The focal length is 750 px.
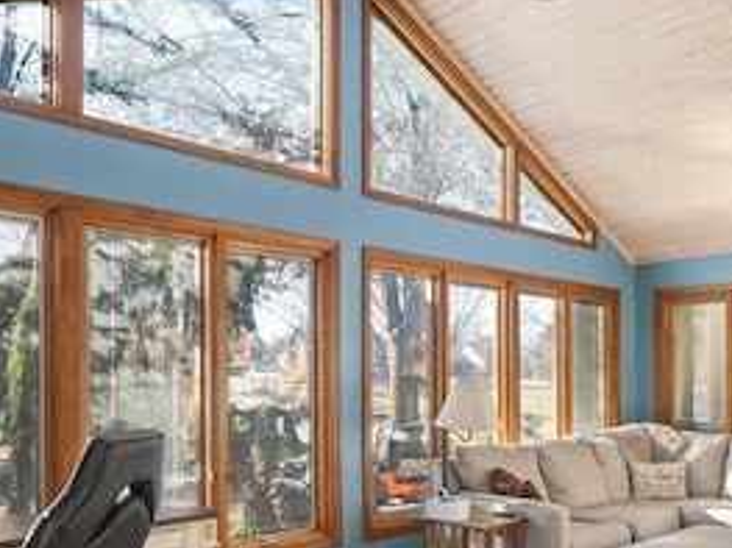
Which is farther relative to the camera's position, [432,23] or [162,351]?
[432,23]

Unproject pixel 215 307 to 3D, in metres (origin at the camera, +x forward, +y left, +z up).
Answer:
(4.12, 0.73, -0.20)

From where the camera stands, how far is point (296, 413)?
172 inches

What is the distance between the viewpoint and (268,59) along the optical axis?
4.58 meters

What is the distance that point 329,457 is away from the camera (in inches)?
171

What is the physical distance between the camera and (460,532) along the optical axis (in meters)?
4.14

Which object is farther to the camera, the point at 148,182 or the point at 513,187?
the point at 513,187

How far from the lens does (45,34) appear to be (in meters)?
3.92

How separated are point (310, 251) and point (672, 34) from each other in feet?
7.78

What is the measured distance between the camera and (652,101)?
15.4 feet

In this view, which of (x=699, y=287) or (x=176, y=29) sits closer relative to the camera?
(x=176, y=29)

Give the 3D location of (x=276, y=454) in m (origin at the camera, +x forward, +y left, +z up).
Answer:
(4.26, 0.47, -1.03)

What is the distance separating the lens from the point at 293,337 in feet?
14.5

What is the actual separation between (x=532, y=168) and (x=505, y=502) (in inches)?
107

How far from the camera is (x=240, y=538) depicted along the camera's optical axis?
13.2ft

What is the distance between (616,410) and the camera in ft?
20.0

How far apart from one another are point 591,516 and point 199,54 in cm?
344

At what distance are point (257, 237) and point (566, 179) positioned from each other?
108 inches

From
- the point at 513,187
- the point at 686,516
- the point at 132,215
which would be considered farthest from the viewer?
the point at 513,187

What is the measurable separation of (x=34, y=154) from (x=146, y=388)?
44.2 inches

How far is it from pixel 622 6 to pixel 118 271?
2.96 metres

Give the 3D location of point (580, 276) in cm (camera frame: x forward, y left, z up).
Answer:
(596, -177, -2)

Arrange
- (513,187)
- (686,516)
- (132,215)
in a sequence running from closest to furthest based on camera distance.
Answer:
(132,215), (686,516), (513,187)
